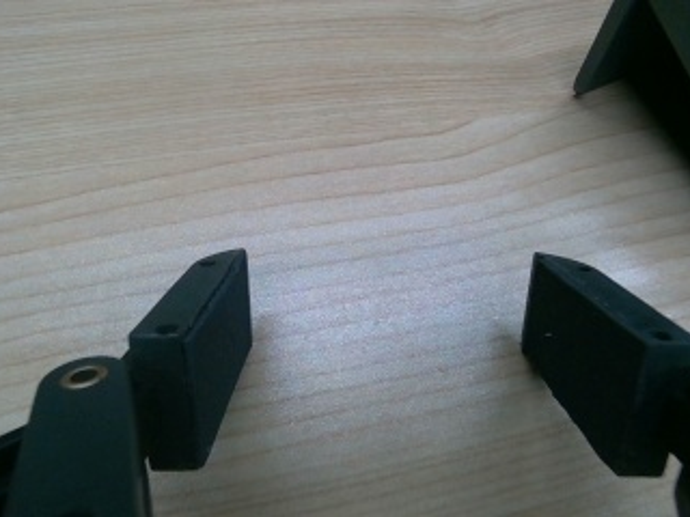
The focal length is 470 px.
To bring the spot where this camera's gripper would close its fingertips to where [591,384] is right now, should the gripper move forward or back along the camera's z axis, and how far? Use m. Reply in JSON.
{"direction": "back", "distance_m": 0.043}

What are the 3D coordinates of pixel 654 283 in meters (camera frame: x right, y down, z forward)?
(0.078, 0.006, 0.117)

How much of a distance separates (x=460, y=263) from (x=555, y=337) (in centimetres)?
4.1

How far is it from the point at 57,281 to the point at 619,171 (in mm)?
155

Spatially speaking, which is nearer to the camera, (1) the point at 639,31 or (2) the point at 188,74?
(1) the point at 639,31

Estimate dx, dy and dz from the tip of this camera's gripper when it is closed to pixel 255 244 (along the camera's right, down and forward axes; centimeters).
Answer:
(-3.2, -1.1, 0.8)

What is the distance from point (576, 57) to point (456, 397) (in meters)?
0.126

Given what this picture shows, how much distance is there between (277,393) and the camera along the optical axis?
0.104m

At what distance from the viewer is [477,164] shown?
0.443 feet

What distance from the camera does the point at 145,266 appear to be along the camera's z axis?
0.389ft

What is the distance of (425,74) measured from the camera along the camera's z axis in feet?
0.504

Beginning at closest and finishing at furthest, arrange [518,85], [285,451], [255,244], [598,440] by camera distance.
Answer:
[598,440] < [285,451] < [255,244] < [518,85]

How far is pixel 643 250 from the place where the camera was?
0.121m

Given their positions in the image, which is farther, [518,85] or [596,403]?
[518,85]

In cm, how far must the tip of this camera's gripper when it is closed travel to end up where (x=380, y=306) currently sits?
0.4

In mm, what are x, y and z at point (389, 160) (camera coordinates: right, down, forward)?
(13, -28, 136)

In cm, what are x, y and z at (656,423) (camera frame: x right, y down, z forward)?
(4.2, 2.2, 6.3)

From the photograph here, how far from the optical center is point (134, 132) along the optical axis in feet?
0.460

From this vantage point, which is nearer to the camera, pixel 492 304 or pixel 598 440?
pixel 598 440

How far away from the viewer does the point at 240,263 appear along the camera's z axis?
0.292ft

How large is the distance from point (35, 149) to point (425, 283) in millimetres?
119

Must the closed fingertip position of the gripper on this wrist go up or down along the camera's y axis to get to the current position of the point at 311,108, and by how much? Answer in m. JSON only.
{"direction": "up", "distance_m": 0.054}

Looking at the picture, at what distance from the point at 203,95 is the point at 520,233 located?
0.105m

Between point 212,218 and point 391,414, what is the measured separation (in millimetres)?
68

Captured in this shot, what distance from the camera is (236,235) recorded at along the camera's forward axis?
0.123m

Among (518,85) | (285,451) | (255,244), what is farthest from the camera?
(518,85)

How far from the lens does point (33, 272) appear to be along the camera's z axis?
0.384ft
